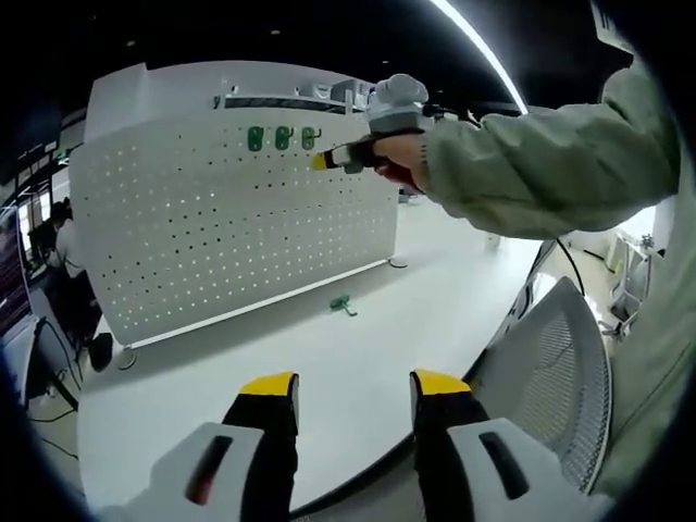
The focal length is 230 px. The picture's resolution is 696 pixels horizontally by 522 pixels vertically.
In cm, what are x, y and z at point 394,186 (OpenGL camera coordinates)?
(10.9, 20.3, -56.0)

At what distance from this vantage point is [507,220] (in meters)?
0.180

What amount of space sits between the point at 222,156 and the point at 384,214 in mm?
405

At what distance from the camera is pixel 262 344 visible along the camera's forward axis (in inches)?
13.31

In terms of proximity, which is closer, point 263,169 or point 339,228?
point 263,169

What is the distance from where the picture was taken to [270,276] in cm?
42.7

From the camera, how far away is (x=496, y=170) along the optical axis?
158 mm

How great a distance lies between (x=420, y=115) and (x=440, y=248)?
23.42 inches

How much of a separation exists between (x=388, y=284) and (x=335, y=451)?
38.6 centimetres

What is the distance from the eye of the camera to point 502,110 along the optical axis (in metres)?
3.316

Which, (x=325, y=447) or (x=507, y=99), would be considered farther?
(x=507, y=99)

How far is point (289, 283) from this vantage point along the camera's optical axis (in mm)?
462

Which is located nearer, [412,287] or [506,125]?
[506,125]

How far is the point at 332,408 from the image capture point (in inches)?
9.59

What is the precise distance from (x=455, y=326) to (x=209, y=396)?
419 millimetres

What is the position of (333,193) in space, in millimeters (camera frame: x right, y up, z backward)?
(-38, 148, -452)

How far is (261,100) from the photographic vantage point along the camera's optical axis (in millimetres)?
1859

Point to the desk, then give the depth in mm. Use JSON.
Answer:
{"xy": [326, 370], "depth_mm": 300}
